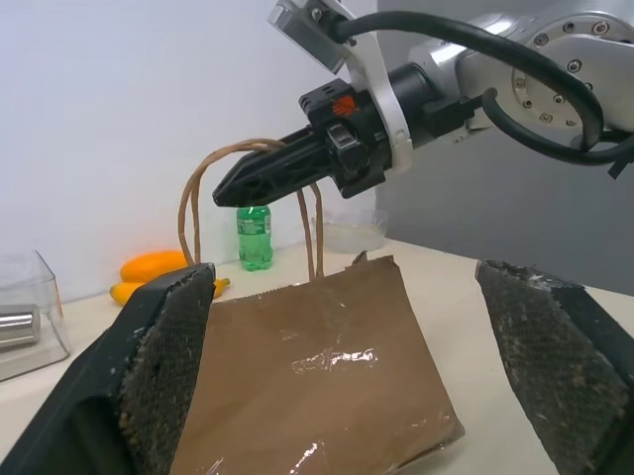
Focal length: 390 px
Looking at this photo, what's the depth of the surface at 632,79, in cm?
It's roughly 17.8 cm from the lens.
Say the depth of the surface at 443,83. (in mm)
Roughly 220 mm.
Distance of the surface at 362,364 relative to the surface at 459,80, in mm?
Close to 194 mm.
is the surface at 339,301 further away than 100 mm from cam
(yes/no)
yes
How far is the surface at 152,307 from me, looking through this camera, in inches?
Approximately 2.8 in.
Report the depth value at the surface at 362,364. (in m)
I'd estimate 0.276 m.
